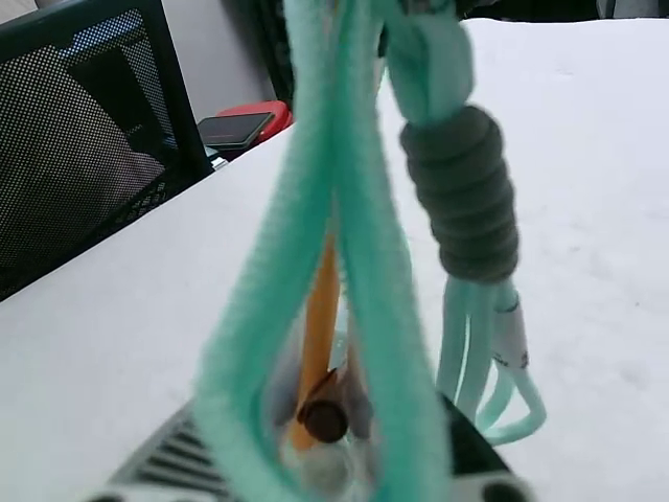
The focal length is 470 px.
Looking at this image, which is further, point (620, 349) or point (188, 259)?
point (188, 259)

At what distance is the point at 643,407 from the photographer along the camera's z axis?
21.0 centimetres

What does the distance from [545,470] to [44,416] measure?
31.5 cm

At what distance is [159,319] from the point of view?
1.189ft

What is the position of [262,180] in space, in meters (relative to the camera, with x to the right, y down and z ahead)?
(-0.072, -0.078, 0.475)

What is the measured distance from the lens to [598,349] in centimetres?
23.7

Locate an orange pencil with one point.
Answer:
(319, 315)

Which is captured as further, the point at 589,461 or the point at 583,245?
the point at 583,245

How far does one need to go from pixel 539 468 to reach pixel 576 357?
6.1cm

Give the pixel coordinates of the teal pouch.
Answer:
(356, 261)

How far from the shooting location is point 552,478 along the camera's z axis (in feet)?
0.661

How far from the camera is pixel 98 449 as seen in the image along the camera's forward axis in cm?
29.0

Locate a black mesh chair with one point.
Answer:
(73, 158)

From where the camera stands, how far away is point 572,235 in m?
0.297

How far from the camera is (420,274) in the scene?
0.318m

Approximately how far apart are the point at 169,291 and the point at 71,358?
0.282 feet

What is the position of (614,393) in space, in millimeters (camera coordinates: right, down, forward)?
(129, 62, 218)

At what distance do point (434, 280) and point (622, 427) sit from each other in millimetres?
133

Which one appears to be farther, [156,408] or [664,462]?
[156,408]

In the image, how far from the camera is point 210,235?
1.401 feet
